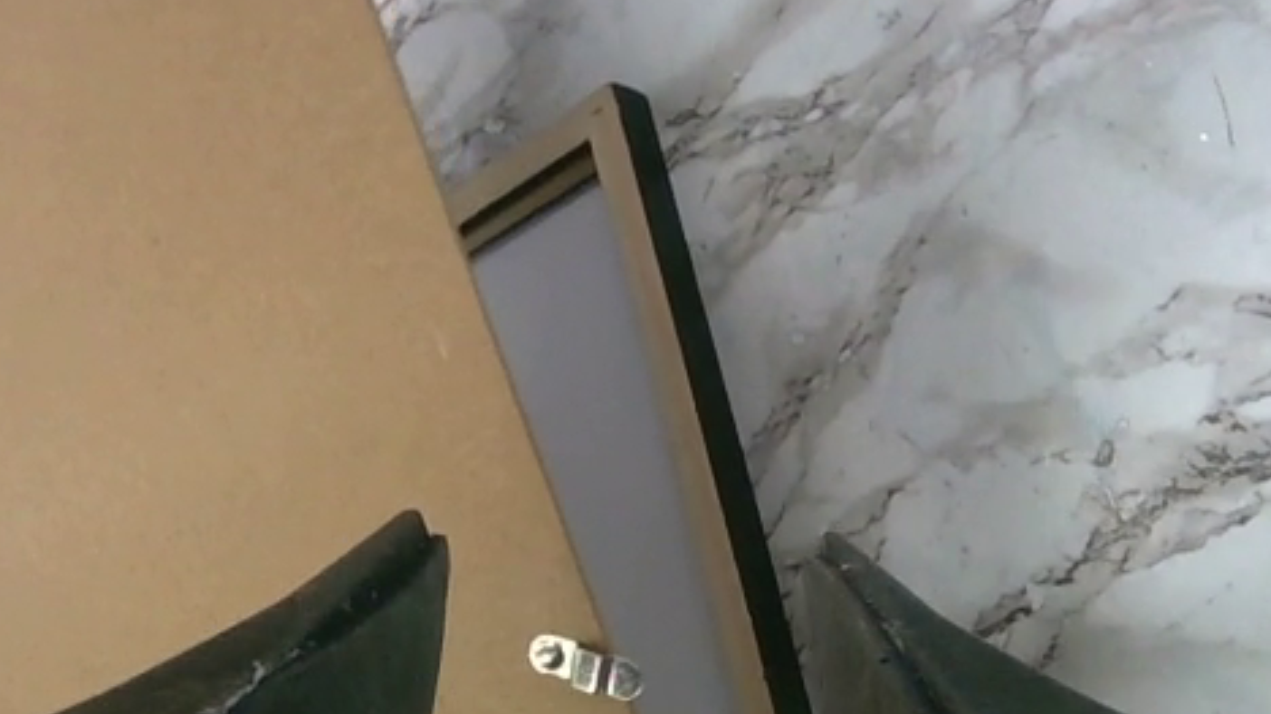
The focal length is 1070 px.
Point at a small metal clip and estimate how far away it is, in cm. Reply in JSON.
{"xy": [593, 671], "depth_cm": 19.4}
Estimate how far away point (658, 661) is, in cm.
37.4
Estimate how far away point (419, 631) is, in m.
0.136
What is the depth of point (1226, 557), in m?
0.267
